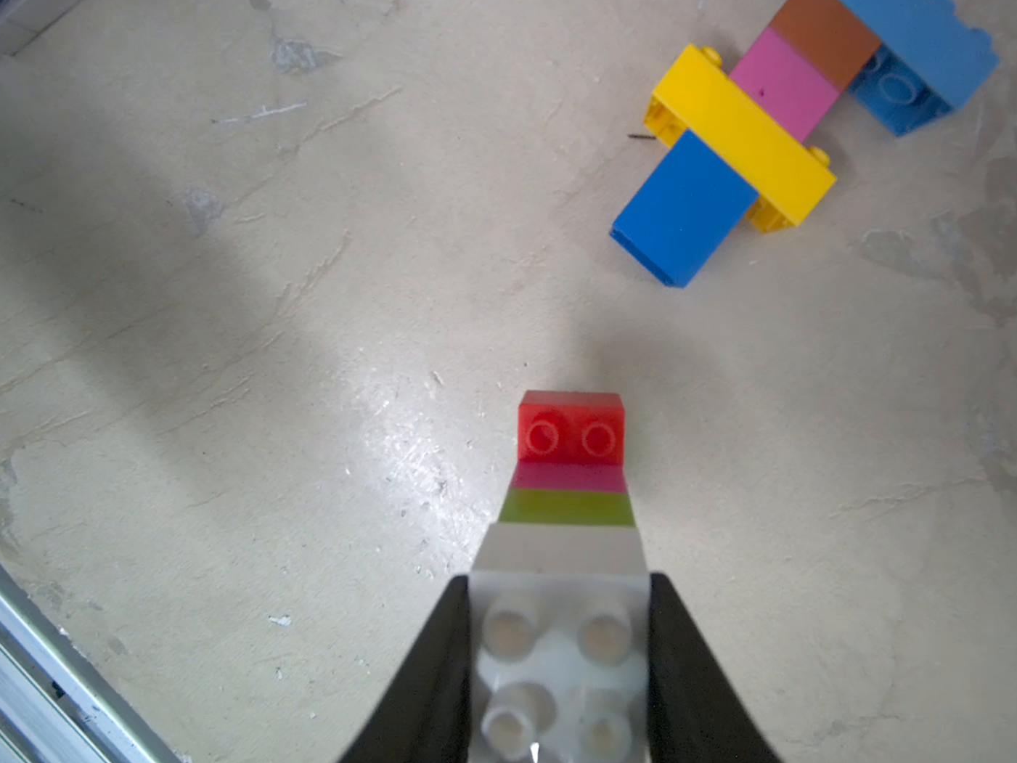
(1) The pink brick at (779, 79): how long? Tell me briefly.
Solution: The estimated length of the pink brick at (779, 79) is 31 mm.
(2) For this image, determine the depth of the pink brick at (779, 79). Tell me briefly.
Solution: From the lens, the pink brick at (779, 79) is about 158 mm away.
